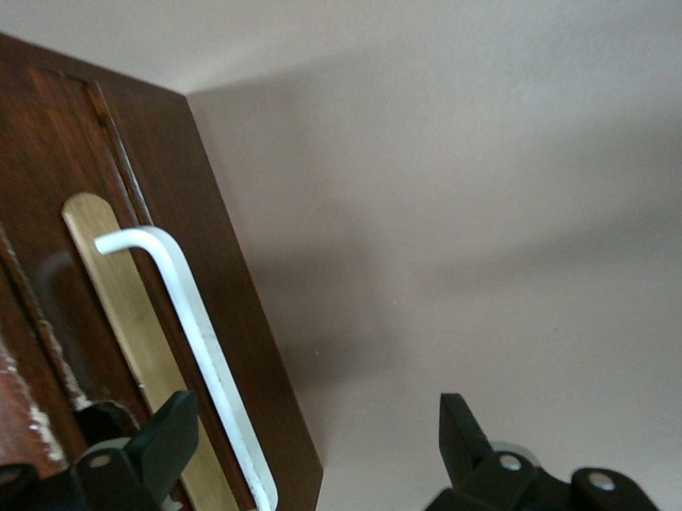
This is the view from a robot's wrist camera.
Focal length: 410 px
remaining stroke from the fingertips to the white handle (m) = 0.020
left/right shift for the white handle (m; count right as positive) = -0.072
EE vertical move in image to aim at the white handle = up
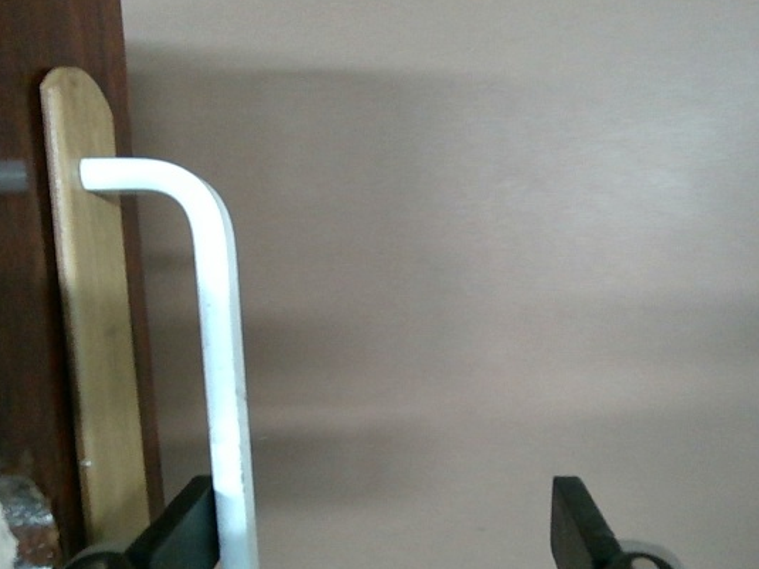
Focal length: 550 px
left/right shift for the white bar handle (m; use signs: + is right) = -0.068
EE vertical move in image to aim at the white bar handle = up
